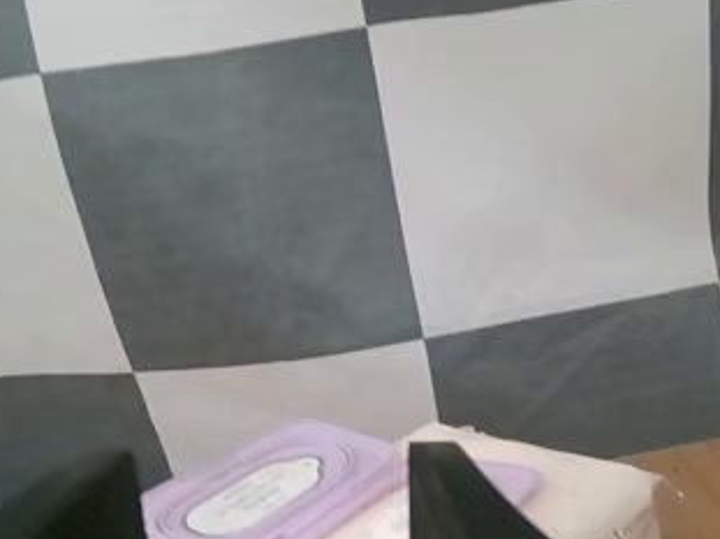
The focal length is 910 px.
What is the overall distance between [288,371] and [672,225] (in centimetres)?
20.6

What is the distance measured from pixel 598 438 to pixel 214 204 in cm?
22.6

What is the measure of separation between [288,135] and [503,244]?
11.7 centimetres

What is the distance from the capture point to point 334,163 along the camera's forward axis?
439mm

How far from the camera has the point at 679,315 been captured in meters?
0.451

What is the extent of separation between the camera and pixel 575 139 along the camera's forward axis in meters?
0.432

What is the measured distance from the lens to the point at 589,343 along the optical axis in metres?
0.452

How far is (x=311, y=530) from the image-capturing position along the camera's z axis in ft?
0.998

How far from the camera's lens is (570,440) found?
0.456 m

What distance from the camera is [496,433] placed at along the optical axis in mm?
456

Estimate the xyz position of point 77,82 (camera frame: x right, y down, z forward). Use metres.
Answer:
(-0.132, -0.087, 0.430)

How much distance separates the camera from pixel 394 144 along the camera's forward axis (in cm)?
43.7

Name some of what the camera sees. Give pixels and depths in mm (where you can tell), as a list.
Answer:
- pack [570, 528]
- lid [251, 493]: 343 mm

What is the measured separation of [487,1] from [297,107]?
0.328 ft

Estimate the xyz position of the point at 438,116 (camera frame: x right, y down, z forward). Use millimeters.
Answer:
(38, -72, 434)
